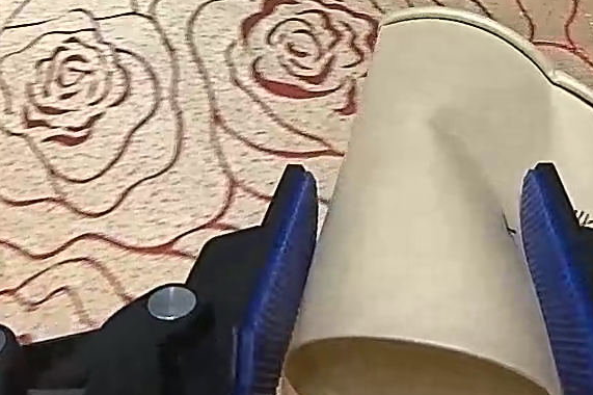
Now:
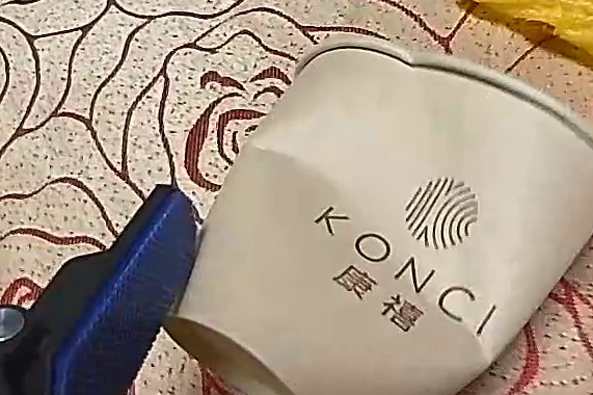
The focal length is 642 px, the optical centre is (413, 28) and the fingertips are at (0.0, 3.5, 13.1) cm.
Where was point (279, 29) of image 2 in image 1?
[102, 292]
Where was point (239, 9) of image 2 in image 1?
[67, 255]
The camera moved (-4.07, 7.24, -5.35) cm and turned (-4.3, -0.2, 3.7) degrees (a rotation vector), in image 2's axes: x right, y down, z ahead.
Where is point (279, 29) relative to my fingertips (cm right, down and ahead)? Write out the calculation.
In image 1: (102, 292)
Lens distortion: too large to triangulate
Estimated depth ~ 22.3 cm
Right of the camera = (x - centre x) * depth / focal length = (279 - 413) * 22.3 / 642 = -4.7 cm
Down from the camera = (y - centre y) * depth / focal length = (29 - 28) * 22.3 / 642 = 0.0 cm
Offset = (right, down, depth) - fingertips = (-4.7, 0.0, 22.3) - (0.0, 3.5, 13.1) = (-4.7, -3.5, 9.2) cm
Between the fingers? no
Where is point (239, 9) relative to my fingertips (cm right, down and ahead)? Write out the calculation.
In image 1: (67, 255)
Lens distortion: too large to triangulate
Estimated depth ~ 23.1 cm
Right of the camera = (x - centre x) * depth / focal length = (239 - 413) * 23.1 / 642 = -6.3 cm
Down from the camera = (y - centre y) * depth / focal length = (9 - 28) * 23.1 / 642 = -0.7 cm
Offset = (right, down, depth) - fingertips = (-6.3, -0.7, 23.1) - (0.0, 3.5, 13.1) = (-6.3, -4.2, 10.0) cm
Between the fingers? no
